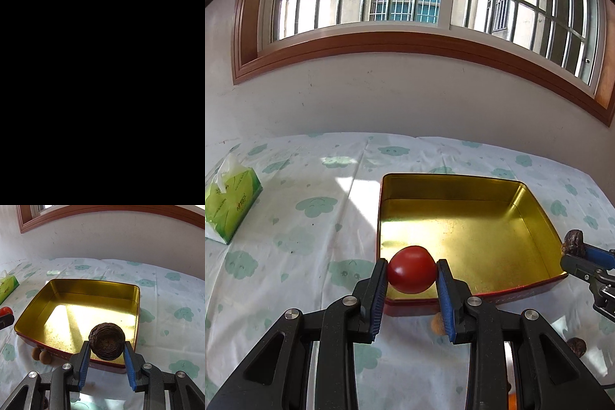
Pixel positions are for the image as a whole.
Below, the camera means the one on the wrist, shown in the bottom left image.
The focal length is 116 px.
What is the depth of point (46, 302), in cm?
28.6
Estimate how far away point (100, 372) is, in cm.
17.6
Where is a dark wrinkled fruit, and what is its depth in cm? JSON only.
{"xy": [106, 340], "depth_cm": 11.0}
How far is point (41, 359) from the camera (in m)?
0.17
